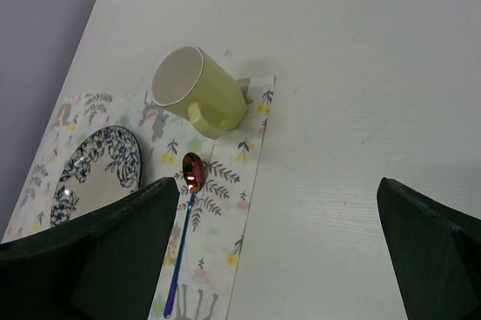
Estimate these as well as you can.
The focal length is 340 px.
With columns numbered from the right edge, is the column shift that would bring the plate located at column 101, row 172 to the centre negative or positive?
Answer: negative
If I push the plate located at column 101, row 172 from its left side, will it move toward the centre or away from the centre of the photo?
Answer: toward the centre
